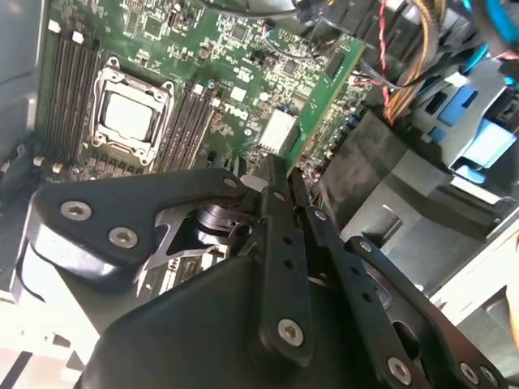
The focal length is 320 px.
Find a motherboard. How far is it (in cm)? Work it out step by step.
Pixel: (156, 85)
Endpoints: (39, 90), (364, 93)
Apparent span = √((364 - 39)² + (93 - 90)²) = 325 px
Actual span ≈ 33.3 cm
Distance from the camera = focal length · actual span / apparent span = 320 · 33.3 / 325 = 32.8 cm
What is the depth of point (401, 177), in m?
0.24
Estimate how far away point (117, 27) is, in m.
0.30
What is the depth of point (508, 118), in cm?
20.9
